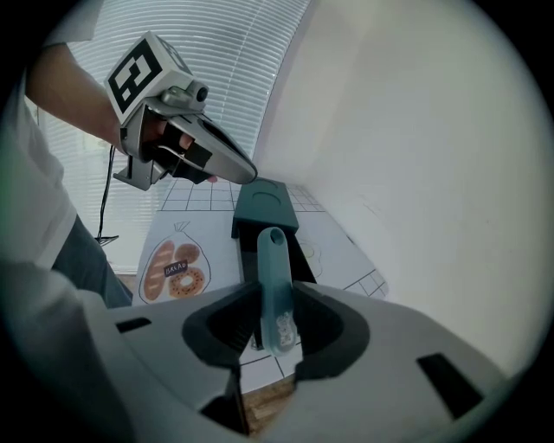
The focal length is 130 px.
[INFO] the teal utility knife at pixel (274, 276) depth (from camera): 11 cm
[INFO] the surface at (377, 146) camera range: 35 cm
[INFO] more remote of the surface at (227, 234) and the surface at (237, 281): The surface at (227, 234)
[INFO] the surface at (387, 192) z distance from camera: 34 cm
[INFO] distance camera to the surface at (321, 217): 50 cm
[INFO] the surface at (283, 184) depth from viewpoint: 46 cm
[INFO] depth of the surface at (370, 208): 39 cm
